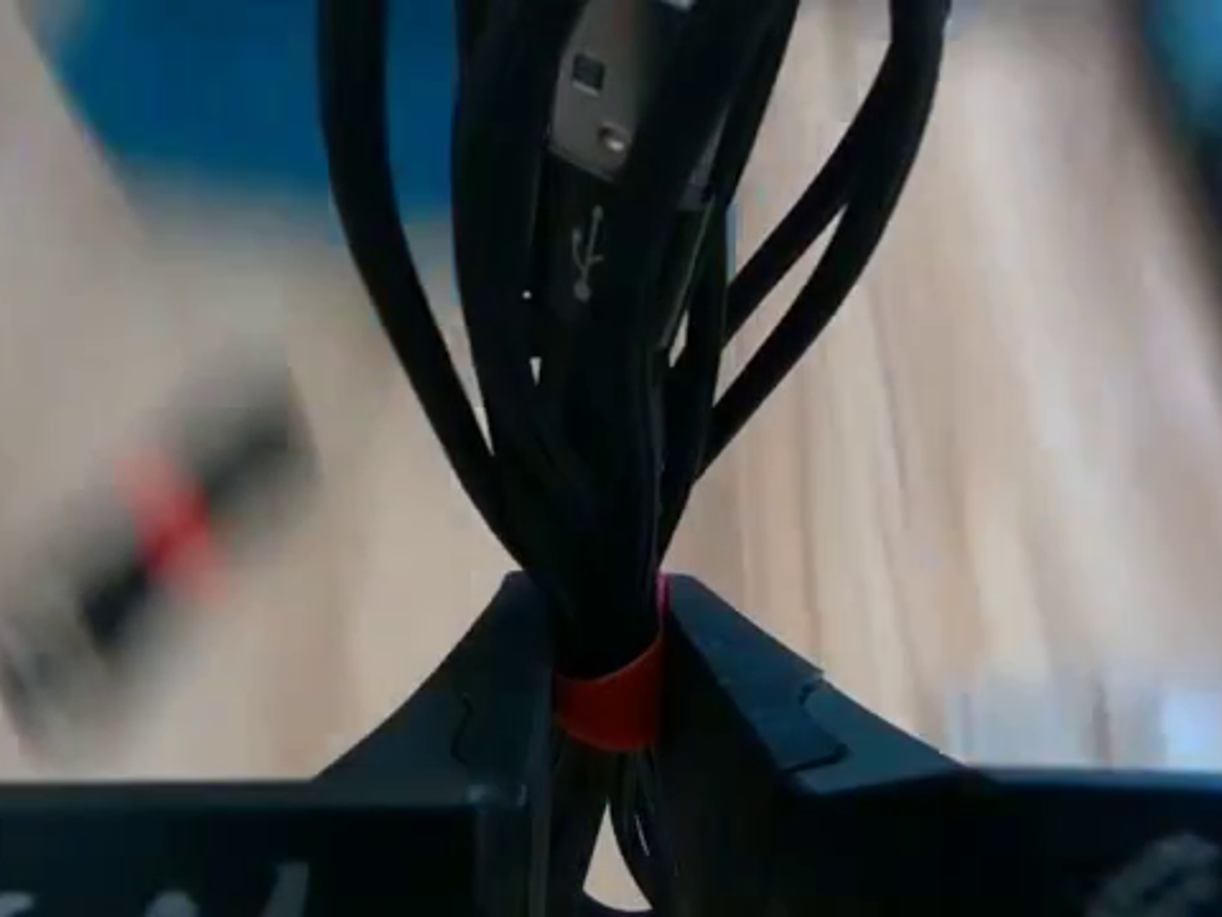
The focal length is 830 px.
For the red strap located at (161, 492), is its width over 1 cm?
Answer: Yep.
